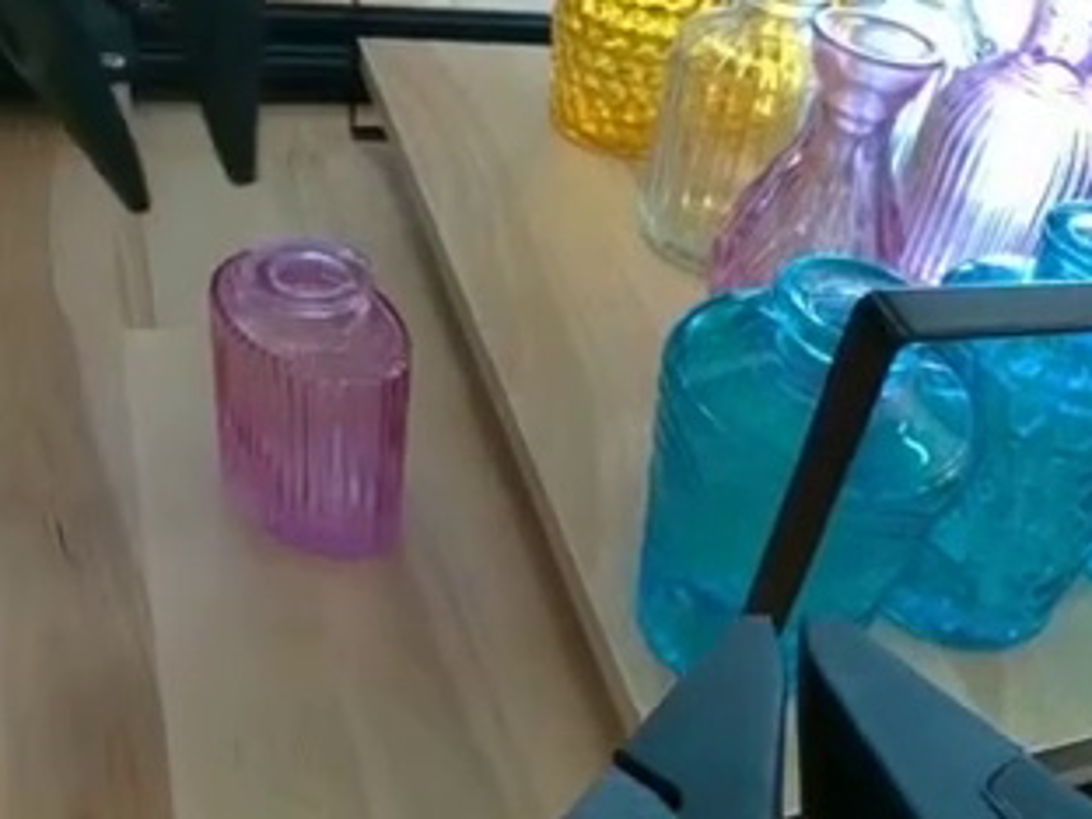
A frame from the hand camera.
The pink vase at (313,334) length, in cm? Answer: It comes to about 8.9cm.
